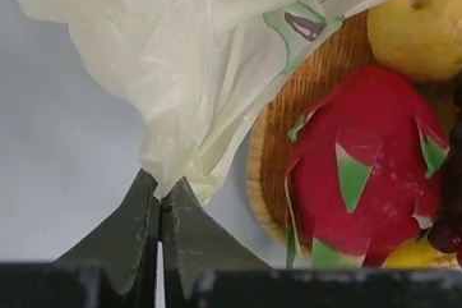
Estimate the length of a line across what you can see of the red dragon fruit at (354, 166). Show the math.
Real size ≈ 8.4 cm
Edges: (287, 166), (439, 166)
Size in the image = 439 - 287 = 152 px
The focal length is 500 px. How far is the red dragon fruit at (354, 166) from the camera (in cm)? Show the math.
Depth = focal length * real size / size in the image = 500 * 8.4 / 152 = 27.6 cm
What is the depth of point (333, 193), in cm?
28.2
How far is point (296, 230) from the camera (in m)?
0.31
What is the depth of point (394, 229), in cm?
28.2
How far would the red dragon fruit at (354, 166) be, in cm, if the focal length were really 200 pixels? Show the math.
Depth = focal length * real size / size in the image = 200 * 8.4 / 152 = 11.1 cm
